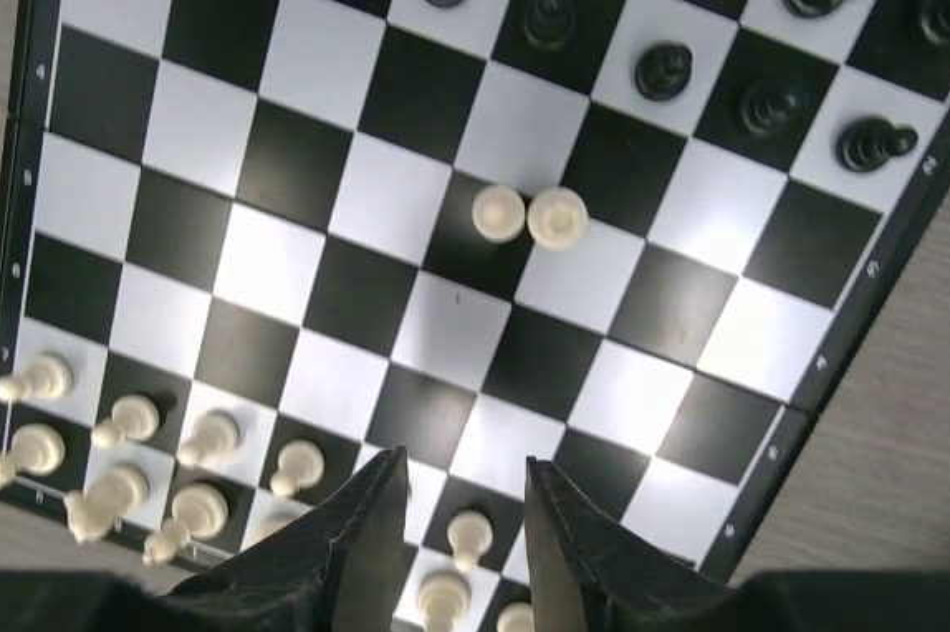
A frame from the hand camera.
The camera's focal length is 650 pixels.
As viewed by the camera, the gripper fingers sit, relative to the board seen at (242, 182), on the right.
Which way the board seen at (242, 182) moves to reach the small black pawn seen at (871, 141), left or right in the image: right.
